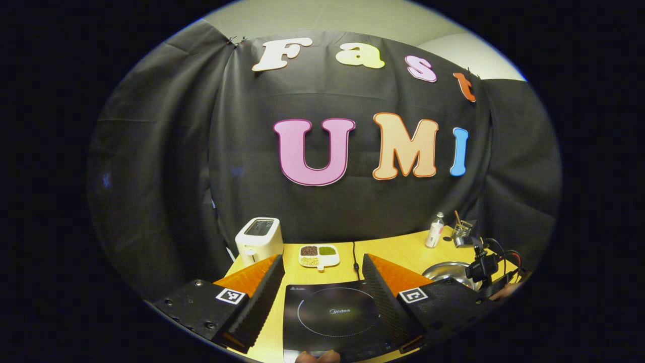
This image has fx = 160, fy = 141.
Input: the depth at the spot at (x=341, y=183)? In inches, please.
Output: From the viewpoint of this photo, the spot at (x=341, y=183) is 25.0 inches away.
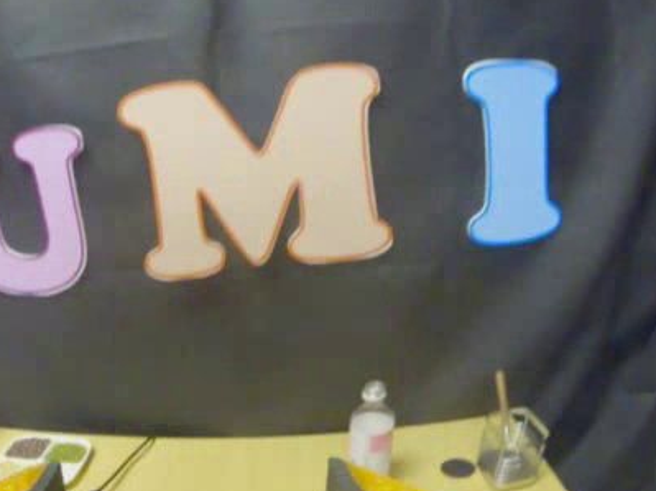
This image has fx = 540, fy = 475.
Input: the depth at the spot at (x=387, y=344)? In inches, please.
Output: From the viewpoint of this photo, the spot at (x=387, y=344) is 32.3 inches away.
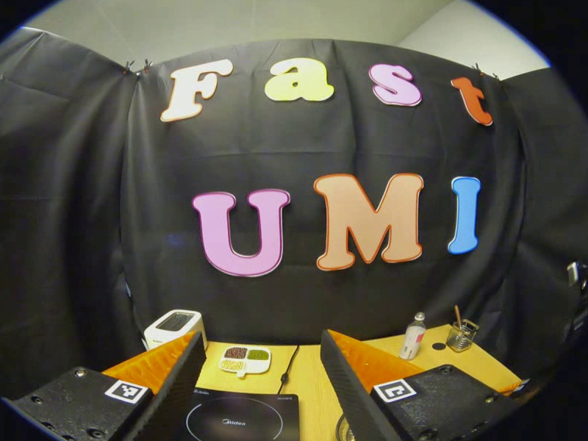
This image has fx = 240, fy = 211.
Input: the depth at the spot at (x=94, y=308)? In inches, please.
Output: From the viewpoint of this photo, the spot at (x=94, y=308) is 20.7 inches away.
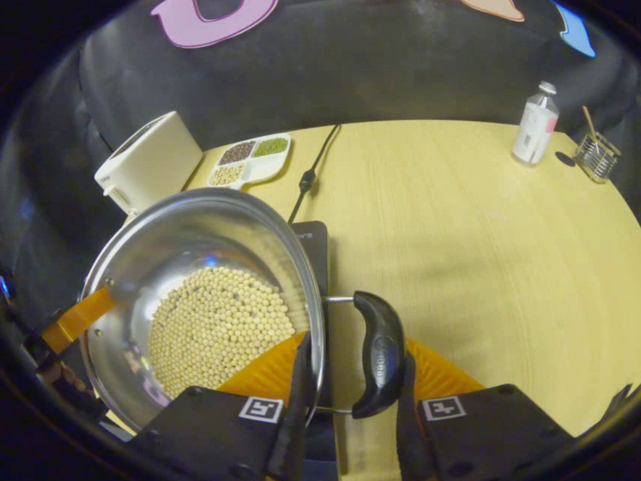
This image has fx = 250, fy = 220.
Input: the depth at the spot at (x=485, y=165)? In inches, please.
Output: From the viewpoint of this photo, the spot at (x=485, y=165) is 12.7 inches away.
